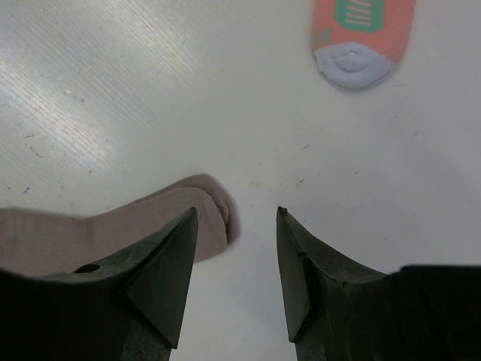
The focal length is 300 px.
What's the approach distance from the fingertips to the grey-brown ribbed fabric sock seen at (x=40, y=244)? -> 5.1 centimeters along the approach axis.
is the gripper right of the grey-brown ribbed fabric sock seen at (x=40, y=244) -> Yes
